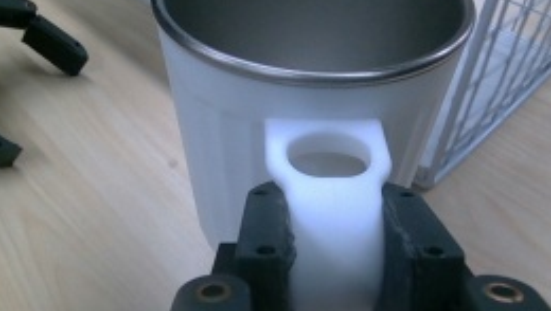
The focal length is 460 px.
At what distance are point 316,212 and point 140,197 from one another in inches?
7.42

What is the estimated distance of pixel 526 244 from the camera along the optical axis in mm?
226

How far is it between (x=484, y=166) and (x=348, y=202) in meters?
0.20

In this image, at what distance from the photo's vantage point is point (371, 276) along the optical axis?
86mm

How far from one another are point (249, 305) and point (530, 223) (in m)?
0.22

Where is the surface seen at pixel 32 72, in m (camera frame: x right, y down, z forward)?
(-0.175, -0.059, 0.343)

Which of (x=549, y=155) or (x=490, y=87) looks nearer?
(x=549, y=155)

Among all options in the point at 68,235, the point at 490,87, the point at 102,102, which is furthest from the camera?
the point at 102,102

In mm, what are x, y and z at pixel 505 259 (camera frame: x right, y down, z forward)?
(114, 51, 221)

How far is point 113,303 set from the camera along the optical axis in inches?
8.39

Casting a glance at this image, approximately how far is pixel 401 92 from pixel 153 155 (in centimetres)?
20.1

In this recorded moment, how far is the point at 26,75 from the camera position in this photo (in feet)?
1.12

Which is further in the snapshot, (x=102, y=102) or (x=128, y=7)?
(x=128, y=7)

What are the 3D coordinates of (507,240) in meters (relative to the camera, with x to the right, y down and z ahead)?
(0.118, 0.043, 0.228)

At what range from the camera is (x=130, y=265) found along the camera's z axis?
0.747ft

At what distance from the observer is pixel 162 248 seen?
234 millimetres

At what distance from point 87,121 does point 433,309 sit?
0.909ft

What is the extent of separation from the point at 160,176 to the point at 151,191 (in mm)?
11

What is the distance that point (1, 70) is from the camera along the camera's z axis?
1.132ft

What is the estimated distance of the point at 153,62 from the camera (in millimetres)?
347

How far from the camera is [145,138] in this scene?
291 mm

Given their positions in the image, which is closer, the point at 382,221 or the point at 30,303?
the point at 382,221

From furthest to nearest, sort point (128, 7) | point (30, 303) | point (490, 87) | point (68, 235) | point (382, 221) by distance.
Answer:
point (128, 7)
point (490, 87)
point (68, 235)
point (30, 303)
point (382, 221)
